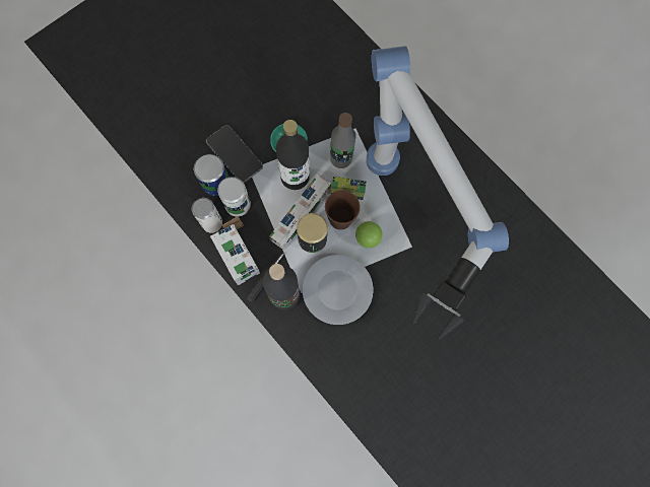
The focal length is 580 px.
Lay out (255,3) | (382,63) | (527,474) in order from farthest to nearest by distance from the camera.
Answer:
(255,3), (527,474), (382,63)

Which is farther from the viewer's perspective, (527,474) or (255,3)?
(255,3)

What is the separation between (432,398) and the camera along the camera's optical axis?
4.585ft

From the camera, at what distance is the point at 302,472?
7.342 ft

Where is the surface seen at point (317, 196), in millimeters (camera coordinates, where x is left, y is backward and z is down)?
(19, -1473, -119)

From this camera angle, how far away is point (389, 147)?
54.89 inches

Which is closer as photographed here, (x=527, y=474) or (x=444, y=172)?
(x=444, y=172)

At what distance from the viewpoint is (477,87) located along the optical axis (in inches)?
104.21

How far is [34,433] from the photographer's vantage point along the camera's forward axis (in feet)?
7.400

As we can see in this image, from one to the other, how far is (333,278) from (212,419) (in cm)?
111.7

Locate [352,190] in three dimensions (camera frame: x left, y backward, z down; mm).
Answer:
(-70, -1451, -133)

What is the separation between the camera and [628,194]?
8.315ft

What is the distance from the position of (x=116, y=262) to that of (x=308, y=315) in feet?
4.228

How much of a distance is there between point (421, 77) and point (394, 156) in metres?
1.291

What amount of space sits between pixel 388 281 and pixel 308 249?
21.8 centimetres

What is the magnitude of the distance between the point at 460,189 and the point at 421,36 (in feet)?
5.471

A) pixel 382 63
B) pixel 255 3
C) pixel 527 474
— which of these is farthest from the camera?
pixel 255 3

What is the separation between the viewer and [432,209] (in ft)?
4.963

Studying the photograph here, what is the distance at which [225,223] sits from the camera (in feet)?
4.840

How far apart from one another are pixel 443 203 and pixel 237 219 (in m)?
0.534

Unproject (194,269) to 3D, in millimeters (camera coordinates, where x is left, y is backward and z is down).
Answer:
(543, -2422, 108)

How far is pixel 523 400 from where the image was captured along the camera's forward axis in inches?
55.12

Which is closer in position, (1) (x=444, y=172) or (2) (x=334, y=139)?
(1) (x=444, y=172)
